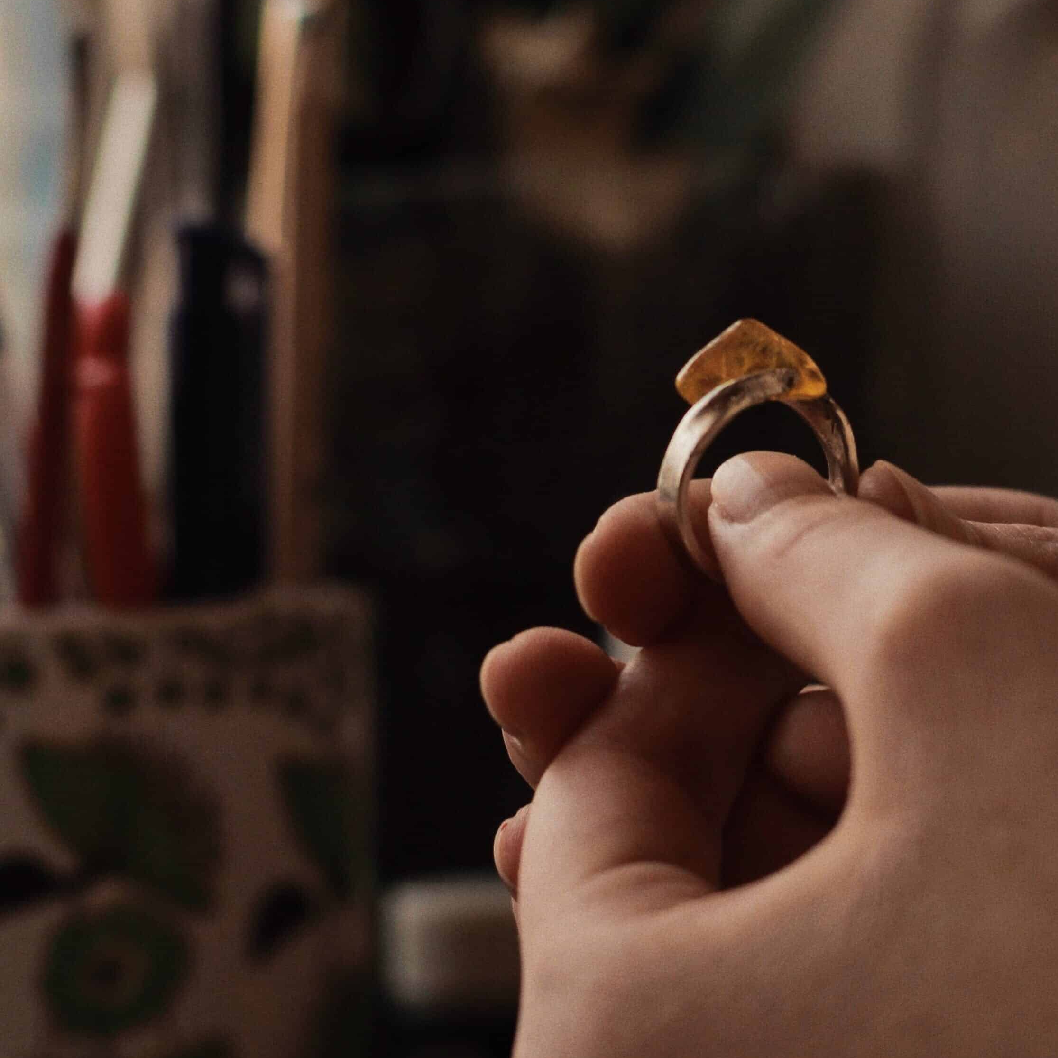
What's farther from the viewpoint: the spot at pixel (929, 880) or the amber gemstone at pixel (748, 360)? The amber gemstone at pixel (748, 360) lies farther out.
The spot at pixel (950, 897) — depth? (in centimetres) That's 36.1 centimetres.
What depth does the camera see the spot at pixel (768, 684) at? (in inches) It's roughly 17.3 inches from the lens.
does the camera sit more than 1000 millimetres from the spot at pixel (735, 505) No
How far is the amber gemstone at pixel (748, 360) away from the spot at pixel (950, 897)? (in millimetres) Close to 90 millimetres.
